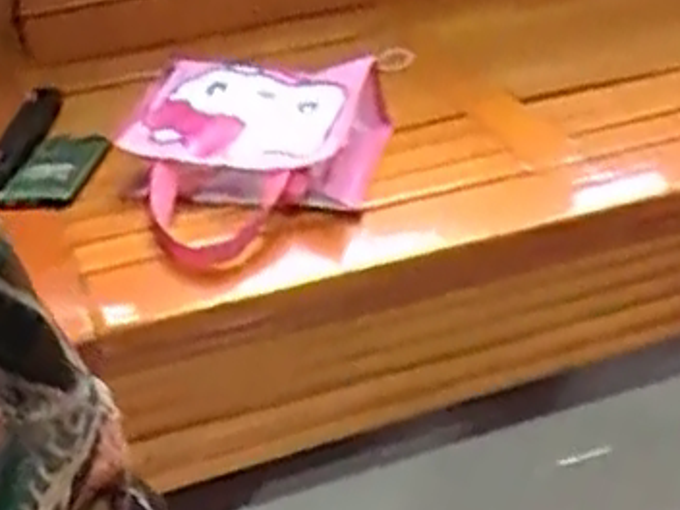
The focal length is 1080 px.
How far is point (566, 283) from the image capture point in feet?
3.623

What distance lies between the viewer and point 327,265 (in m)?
1.047

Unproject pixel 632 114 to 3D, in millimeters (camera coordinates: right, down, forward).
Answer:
(334, -160, 1241)

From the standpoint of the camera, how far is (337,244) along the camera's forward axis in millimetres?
1037

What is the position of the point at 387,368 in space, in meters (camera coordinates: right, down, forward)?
(0.047, 0.111, 1.063)

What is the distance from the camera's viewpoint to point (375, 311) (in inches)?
40.81

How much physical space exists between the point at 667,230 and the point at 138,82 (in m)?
0.589

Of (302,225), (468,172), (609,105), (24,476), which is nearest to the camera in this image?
(24,476)

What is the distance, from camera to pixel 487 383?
1.149 m

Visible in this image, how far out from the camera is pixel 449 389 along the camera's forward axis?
108.8cm

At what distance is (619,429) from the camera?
1.387 m

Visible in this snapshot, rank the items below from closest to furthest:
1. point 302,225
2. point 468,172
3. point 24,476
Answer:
point 24,476
point 302,225
point 468,172

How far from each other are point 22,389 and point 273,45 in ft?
3.776

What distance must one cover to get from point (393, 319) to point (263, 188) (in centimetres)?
17.7

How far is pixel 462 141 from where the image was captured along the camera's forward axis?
1.198m

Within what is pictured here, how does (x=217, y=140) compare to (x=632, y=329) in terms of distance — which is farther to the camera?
(x=632, y=329)

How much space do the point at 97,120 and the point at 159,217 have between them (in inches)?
9.34

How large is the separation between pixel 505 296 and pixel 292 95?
1.007 ft

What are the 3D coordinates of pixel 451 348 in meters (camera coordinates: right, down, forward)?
(0.110, 0.093, 1.076)

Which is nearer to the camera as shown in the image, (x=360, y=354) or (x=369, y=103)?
(x=360, y=354)

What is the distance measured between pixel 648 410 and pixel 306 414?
0.502 m

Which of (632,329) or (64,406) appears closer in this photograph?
(64,406)

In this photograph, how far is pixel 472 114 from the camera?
49.61 inches
